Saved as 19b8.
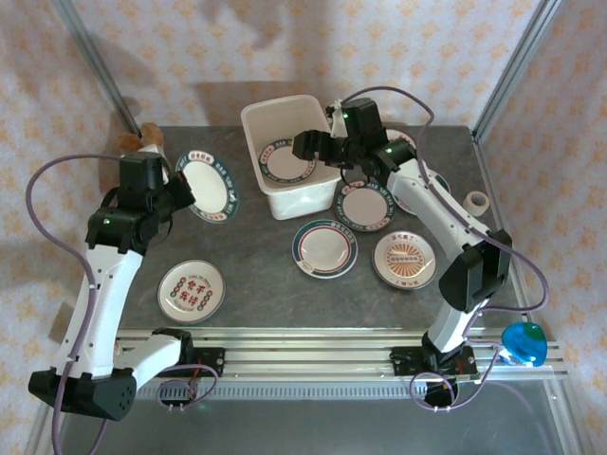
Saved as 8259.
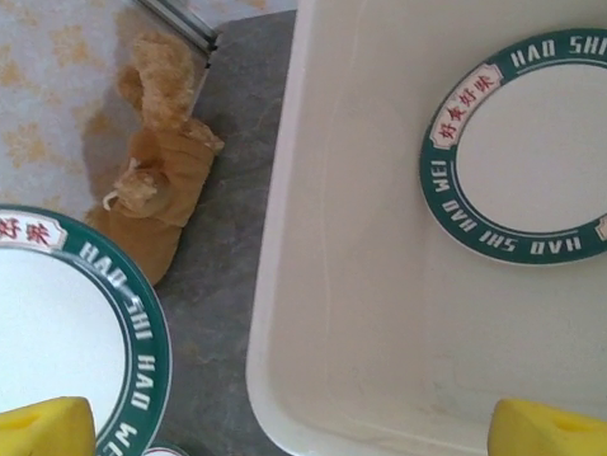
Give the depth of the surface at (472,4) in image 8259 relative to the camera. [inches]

13.7 in

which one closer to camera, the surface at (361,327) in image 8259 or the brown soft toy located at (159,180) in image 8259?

The surface at (361,327) in image 8259

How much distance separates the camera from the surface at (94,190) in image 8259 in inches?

27.0 in

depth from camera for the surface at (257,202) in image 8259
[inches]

21.7 in

